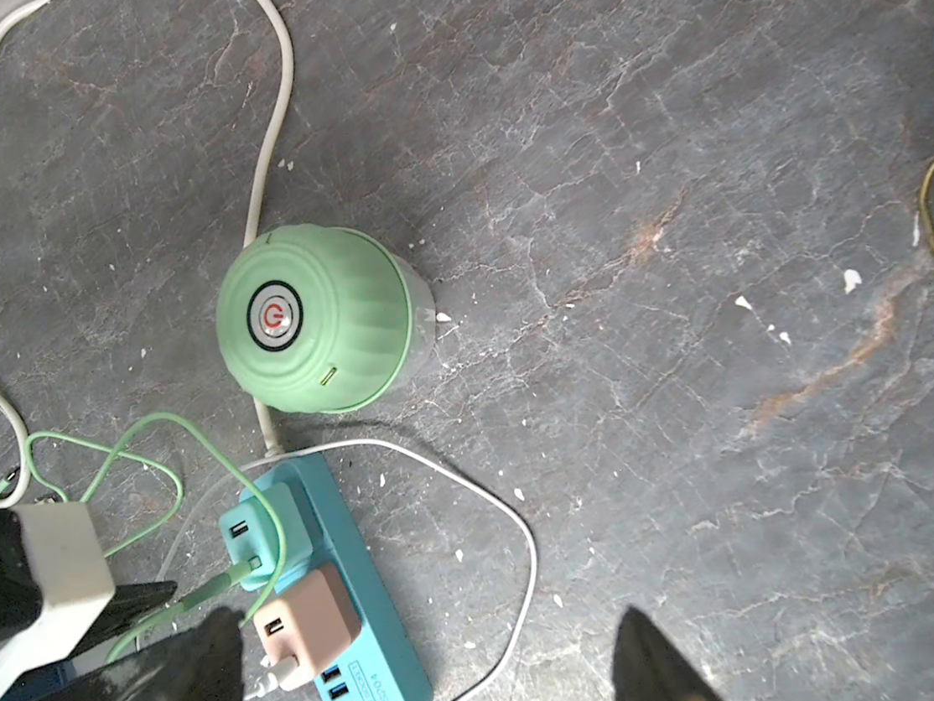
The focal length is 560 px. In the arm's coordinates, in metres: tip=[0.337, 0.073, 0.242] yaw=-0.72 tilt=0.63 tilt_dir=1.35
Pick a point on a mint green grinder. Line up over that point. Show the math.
Mint green grinder: at (325, 305)
Spot straight below the gripper: (574, 447)
Offset right in the image ≈ -0.090 m
Offset up in the image ≈ 0.065 m
Image right, in the arm's axes = (cos(yaw), sin(yaw)) = (cos(-0.72), sin(-0.72)) = (0.752, -0.659)
Image up, in the arm's axes = (-sin(yaw), cos(yaw)) = (0.659, 0.752)
Move = offset right · image right + offset up · image up = -0.090 · (0.752, -0.659) + 0.065 · (0.659, 0.752) = (-0.025, 0.108) m
New position = tip + move = (0.337, 0.073) + (-0.025, 0.108) = (0.312, 0.181) m
Length of the move = √((-0.025)² + 0.108²) = 0.111 m
Lined up to begin with (within 0.02 m)? 0.111 ≥ 0.02, so no
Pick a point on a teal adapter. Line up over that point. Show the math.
Teal adapter: at (376, 693)
Spot straight below the gripper: (574, 447)
Offset right in the image ≈ -0.105 m
Offset up in the image ≈ -0.127 m
Image right, in the arm's axes = (cos(yaw), sin(yaw)) = (cos(-0.72), sin(-0.72)) = (0.752, -0.659)
Image up, in the arm's axes = (-sin(yaw), cos(yaw)) = (0.659, 0.752)
Move = offset right · image right + offset up · image up = -0.105 · (0.752, -0.659) + (-0.127) · (0.659, 0.752) = (-0.163, -0.026) m
New position = tip + move = (0.337, 0.073) + (-0.163, -0.026) = (0.174, 0.047) m
Length of the move = √((-0.163)² + (-0.026)²) = 0.165 m
Lined up to begin with (within 0.02 m)? 0.165 ≥ 0.02, so no
